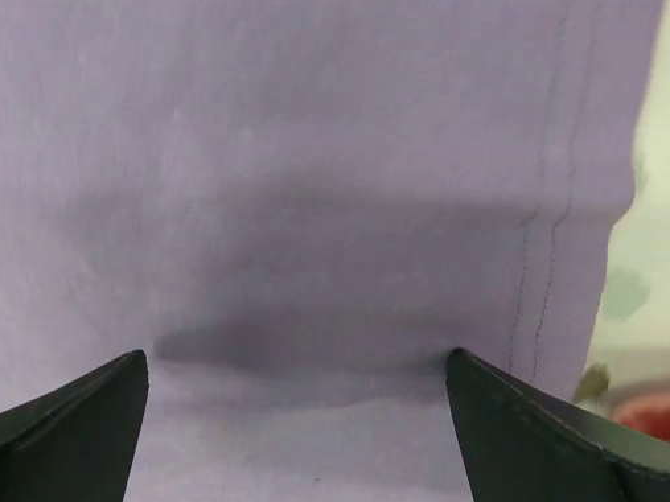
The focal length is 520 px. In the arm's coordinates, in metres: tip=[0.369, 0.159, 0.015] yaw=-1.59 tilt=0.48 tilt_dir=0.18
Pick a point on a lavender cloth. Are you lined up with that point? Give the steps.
Lavender cloth: pixel (297, 186)
Going straight down, the gripper lands at: (298, 355)
Error right in the image ≈ 0.000 m
Error up in the image ≈ 0.050 m
Image right, in the arm's axes = (cos(yaw), sin(yaw)) = (cos(-1.59), sin(-1.59)) = (-0.019, -1.000)
Image up, in the arm's axes = (-sin(yaw), cos(yaw)) = (1.000, -0.019)
Move = error right · image right + error up · image up = 0.000 · (-0.019, -1.000) + 0.050 · (1.000, -0.019) = (0.050, -0.001) m
Goal = tip + move = (0.369, 0.159) + (0.050, -0.001) = (0.419, 0.158) m
Length of the move = √(0.050² + (-0.001)²) = 0.050 m
Lined up (within 0.02 m)? 0.050 ≥ 0.02, so no
